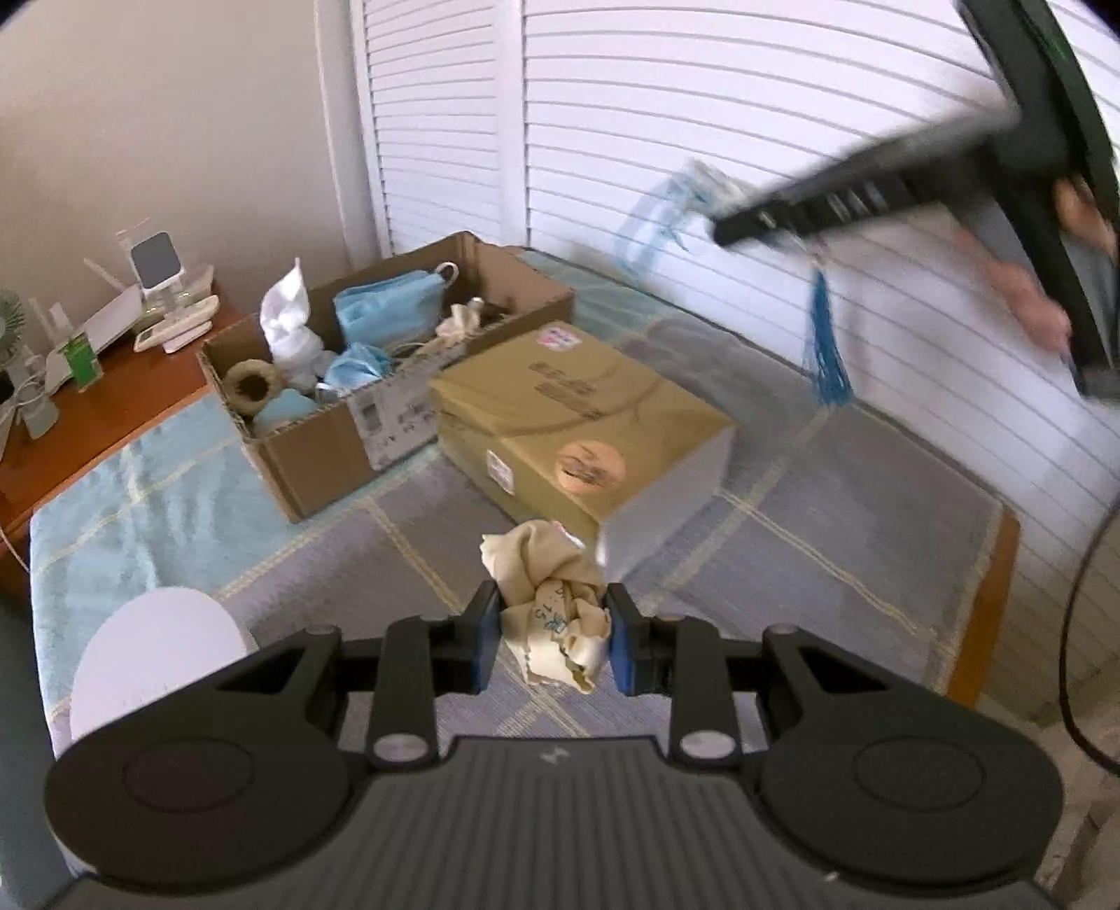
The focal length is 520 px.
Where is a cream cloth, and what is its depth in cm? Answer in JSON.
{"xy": [554, 620], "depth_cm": 13.6}
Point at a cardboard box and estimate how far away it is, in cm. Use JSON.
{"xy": [573, 434], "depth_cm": 23.6}
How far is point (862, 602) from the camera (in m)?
0.23
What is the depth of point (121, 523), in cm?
27.3
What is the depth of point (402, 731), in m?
0.06
